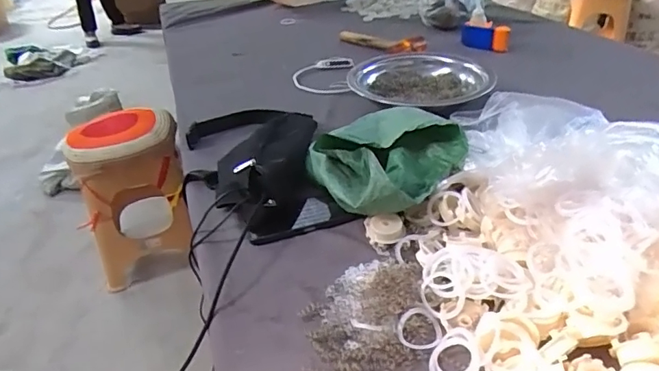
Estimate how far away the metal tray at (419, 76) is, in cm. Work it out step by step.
Edges: (346, 79), (497, 79)
Actual size ≈ 32.9 cm
Apparent size = 497 − 346 = 151 px
Focal length ≈ 490 px
Distance = focal length × actual size ÷ apparent size = 490 × 32.9 ÷ 151 = 106.8 cm
